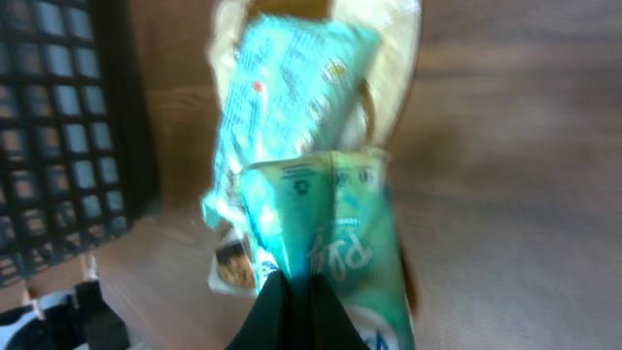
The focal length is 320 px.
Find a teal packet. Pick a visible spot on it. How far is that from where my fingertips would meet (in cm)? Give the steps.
Where the fingertips would meet: pixel (307, 289), depth ≈ 9.5 cm
Teal packet: pixel (305, 58), depth ≈ 15.3 cm
Forward = object depth − fingertip depth = 15.3 − 9.5 = 5.8 cm
Right of the fingertips ≈ -0.1 cm
Down from the fingertips ≈ -9.0 cm
Straight-line distance = √(forward² + right² + down²) = √(5.8² + (-0.1)² + (-9.0)²) = 10.7 cm
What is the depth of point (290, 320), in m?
0.08
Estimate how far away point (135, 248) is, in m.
0.49
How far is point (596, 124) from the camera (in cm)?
11.9
